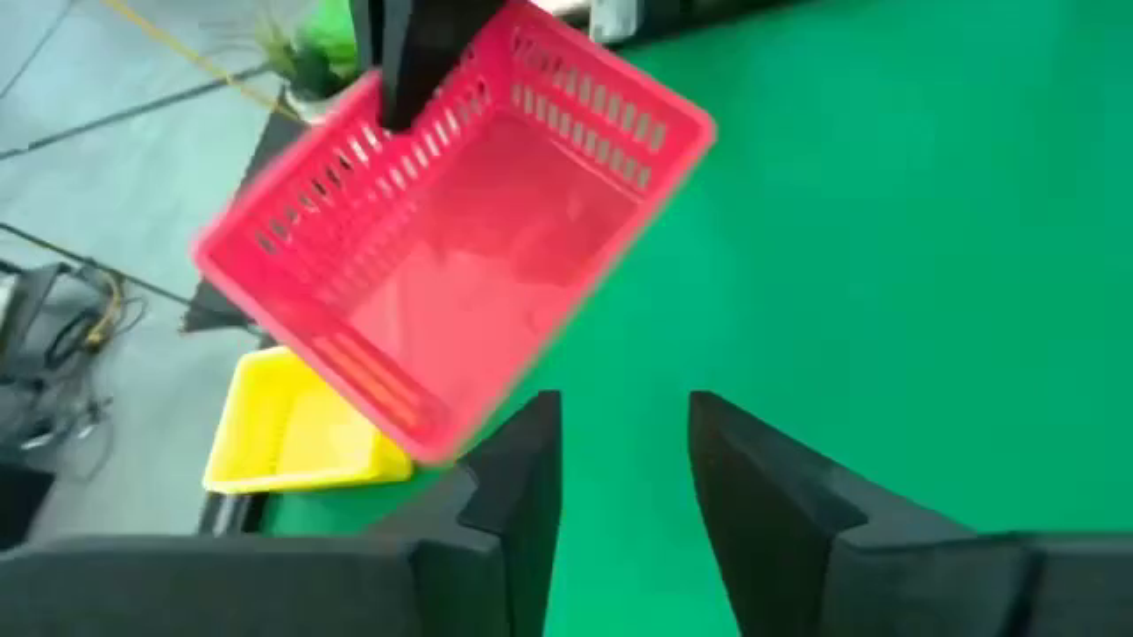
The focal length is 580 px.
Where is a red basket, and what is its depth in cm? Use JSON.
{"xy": [411, 248], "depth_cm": 24.1}
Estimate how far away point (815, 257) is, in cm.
40.6
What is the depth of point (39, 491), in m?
1.87
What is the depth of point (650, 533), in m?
0.36
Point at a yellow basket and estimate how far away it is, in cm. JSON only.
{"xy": [296, 443], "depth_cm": 48.5}
